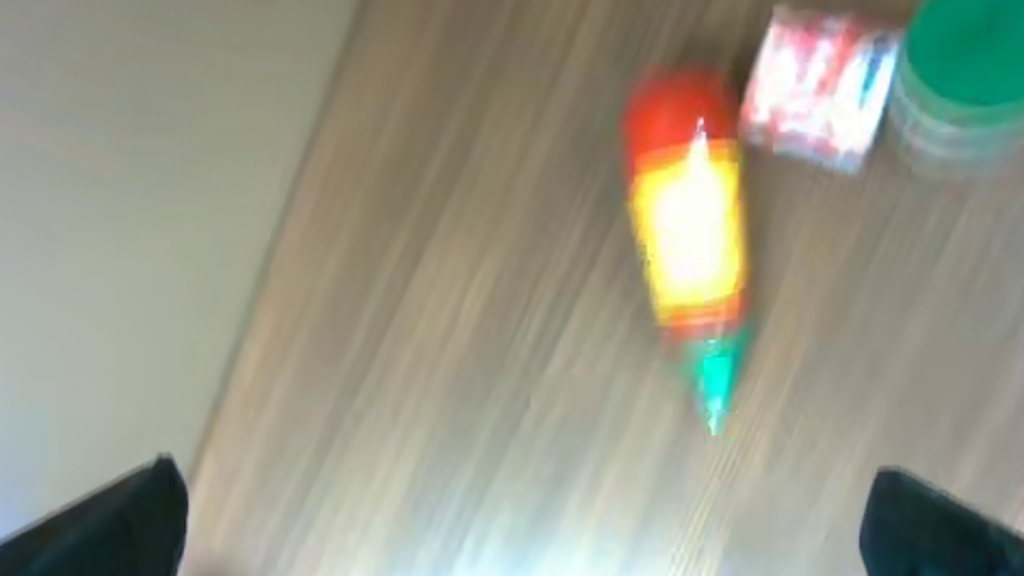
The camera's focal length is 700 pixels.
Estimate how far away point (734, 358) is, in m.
0.402
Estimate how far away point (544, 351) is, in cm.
45.7
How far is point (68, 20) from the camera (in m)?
0.376
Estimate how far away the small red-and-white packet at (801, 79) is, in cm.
37.1
